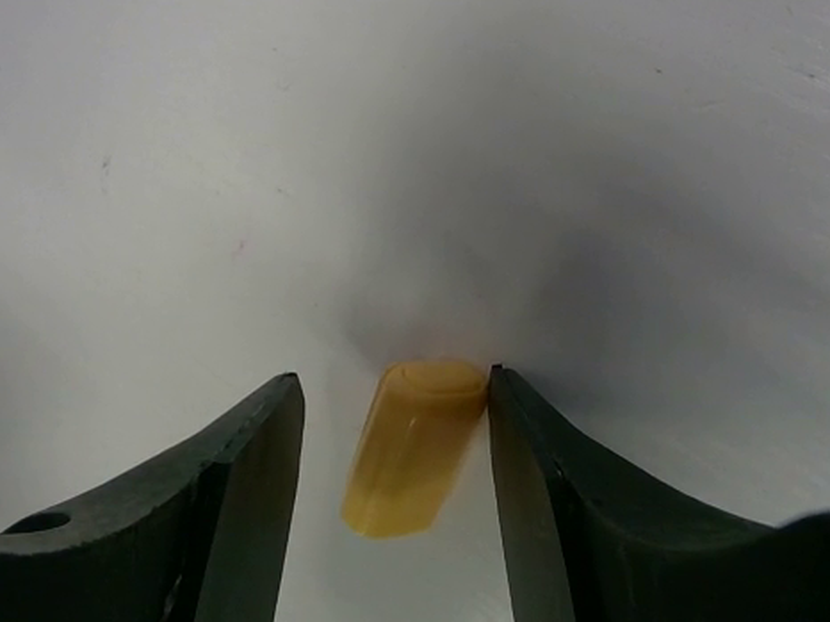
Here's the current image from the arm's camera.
the small orange cap at (426,410) depth estimate: 0.141 meters
the small orange cap at (426,410) est. width: 0.022 meters
